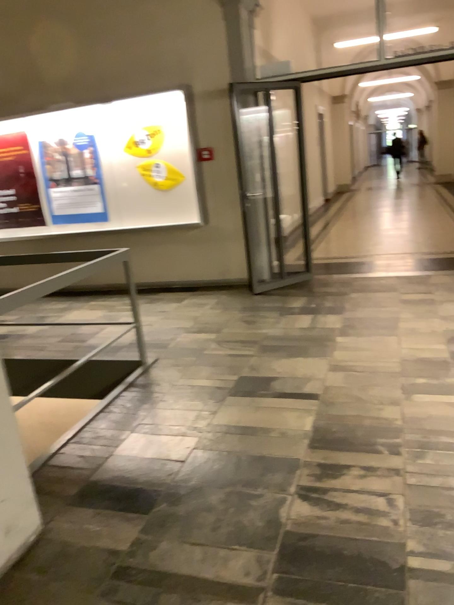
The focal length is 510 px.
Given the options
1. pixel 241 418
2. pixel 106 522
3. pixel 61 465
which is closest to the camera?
pixel 106 522

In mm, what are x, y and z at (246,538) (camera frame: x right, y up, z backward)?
(70, -929, -1976)

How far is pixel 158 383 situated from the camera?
3.49m

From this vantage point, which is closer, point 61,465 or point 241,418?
point 61,465

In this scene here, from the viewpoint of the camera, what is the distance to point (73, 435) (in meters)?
2.89

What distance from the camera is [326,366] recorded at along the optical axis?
3.46 metres

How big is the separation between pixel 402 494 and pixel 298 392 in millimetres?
1077

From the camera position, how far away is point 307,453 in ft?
8.14

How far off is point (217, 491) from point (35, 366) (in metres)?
2.54

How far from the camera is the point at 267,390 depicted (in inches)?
126

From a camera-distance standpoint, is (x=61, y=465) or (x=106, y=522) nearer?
(x=106, y=522)

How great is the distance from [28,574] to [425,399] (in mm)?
2145

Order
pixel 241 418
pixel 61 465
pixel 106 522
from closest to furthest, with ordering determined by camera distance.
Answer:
pixel 106 522, pixel 61 465, pixel 241 418

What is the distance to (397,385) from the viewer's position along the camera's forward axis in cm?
306

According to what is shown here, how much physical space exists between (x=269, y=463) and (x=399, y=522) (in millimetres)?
671

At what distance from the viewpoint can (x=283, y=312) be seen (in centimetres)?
473

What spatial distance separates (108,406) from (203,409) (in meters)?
0.61

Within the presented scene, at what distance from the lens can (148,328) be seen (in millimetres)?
4691

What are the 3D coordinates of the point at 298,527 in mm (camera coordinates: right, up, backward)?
(278, -898, -2010)

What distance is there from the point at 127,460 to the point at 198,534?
694 millimetres

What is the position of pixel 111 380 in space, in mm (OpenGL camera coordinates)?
(-916, -626, -3977)

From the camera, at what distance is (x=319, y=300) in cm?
494
